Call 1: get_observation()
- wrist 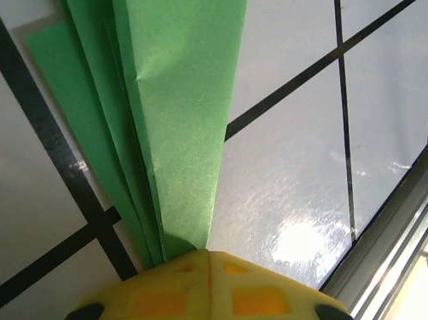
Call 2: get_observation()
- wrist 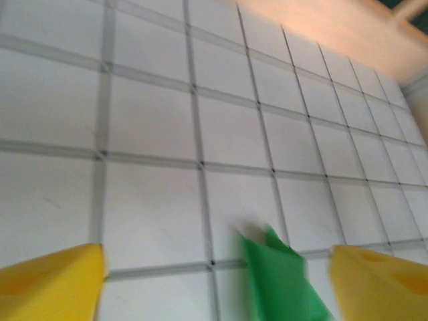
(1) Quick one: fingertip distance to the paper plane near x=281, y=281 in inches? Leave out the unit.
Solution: 7.2
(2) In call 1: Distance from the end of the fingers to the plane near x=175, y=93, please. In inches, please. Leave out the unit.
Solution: 2.0
